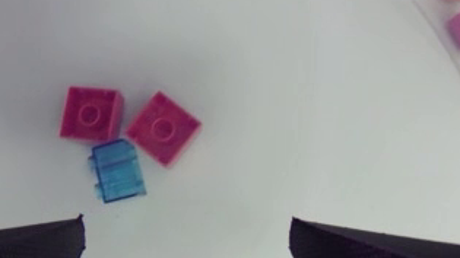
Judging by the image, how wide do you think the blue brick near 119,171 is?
I'd say 2.5 centimetres.
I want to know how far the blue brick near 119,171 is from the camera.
I'd estimate 17.5 centimetres.
